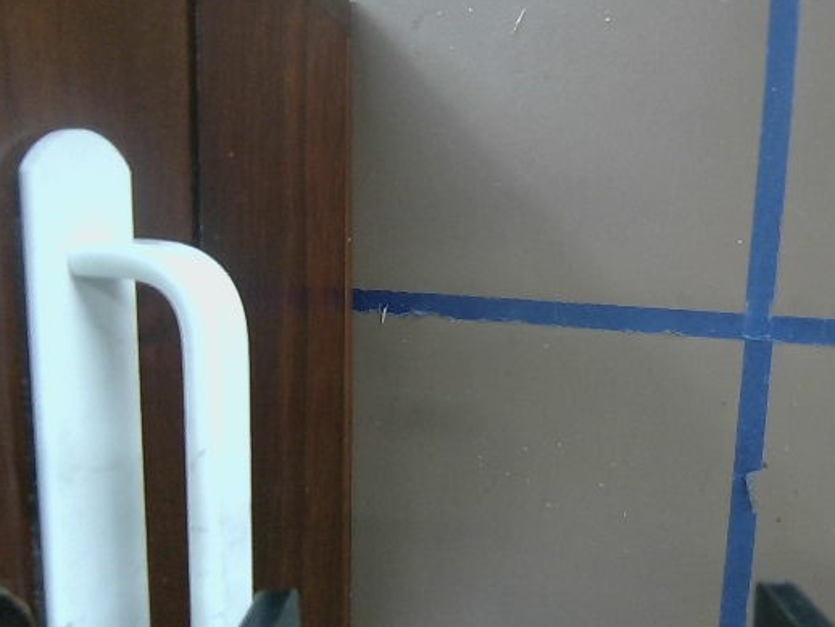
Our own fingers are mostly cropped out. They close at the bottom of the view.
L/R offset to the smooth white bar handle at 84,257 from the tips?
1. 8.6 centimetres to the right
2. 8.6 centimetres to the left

2

